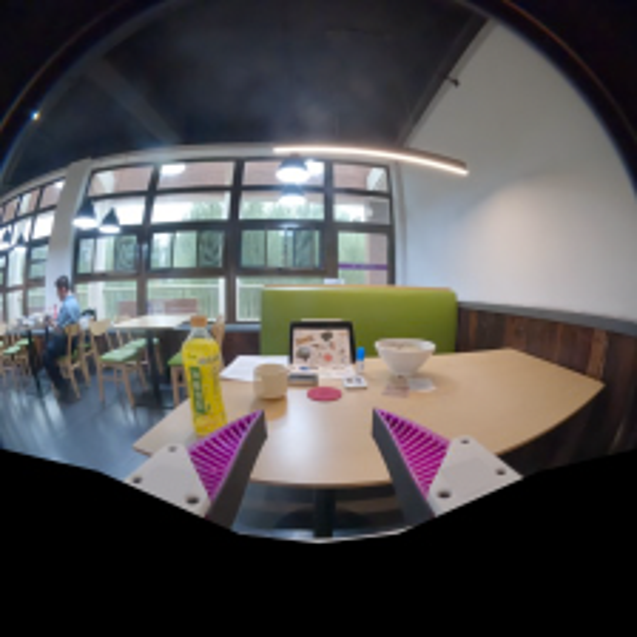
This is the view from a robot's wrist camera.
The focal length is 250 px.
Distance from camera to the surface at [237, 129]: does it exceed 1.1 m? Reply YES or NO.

YES

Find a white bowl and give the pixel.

[405, 359]

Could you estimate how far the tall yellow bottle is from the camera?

About 0.4 m

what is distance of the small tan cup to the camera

About 0.6 m

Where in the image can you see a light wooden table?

[470, 399]

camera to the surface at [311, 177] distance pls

About 3.3 m

